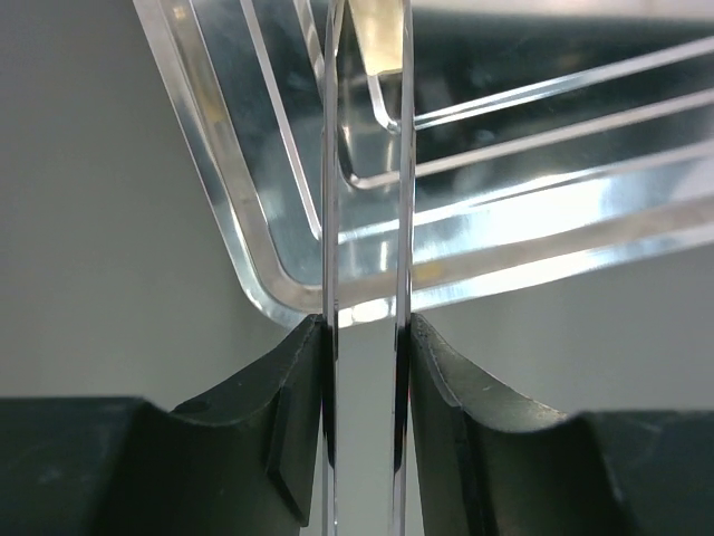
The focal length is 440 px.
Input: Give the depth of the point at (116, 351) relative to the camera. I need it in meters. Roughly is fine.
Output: Its depth is about 0.24 meters.
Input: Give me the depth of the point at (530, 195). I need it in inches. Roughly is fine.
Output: Close to 8 inches.
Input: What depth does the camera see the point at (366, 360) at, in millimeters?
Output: Maybe 243 millimeters.
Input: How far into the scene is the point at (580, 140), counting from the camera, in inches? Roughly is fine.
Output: Approximately 8 inches.
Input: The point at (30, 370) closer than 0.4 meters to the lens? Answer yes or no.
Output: yes
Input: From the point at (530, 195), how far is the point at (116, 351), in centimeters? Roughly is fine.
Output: About 24 centimeters, straight-line.
